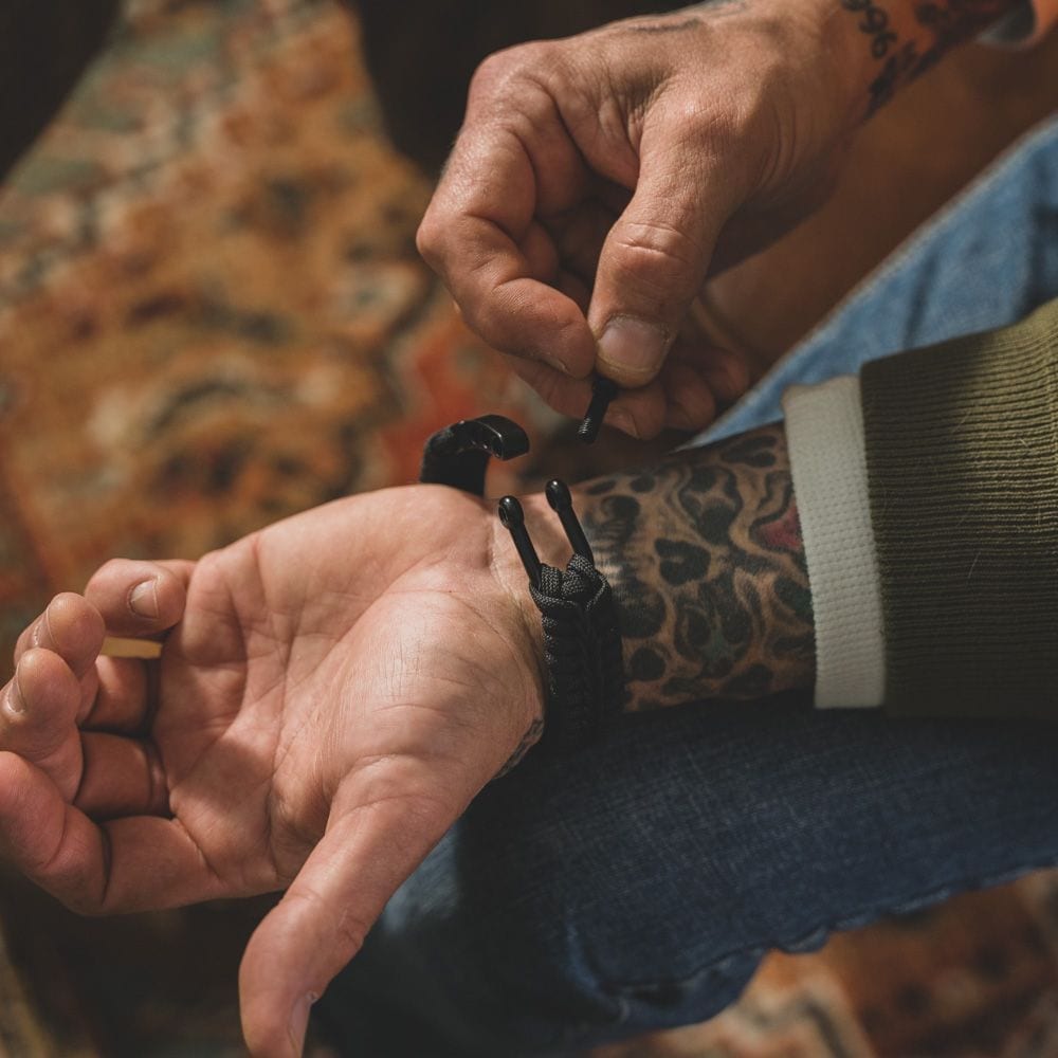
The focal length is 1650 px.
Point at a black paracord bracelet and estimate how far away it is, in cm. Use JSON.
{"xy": [550, 587], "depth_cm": 40.2}
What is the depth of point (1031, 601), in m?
0.397
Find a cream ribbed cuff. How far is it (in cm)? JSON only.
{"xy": [837, 541], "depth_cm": 41.3}
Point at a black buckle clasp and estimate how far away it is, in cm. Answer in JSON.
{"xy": [470, 451], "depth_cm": 44.1}
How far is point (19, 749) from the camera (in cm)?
38.9
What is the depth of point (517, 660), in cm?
40.6
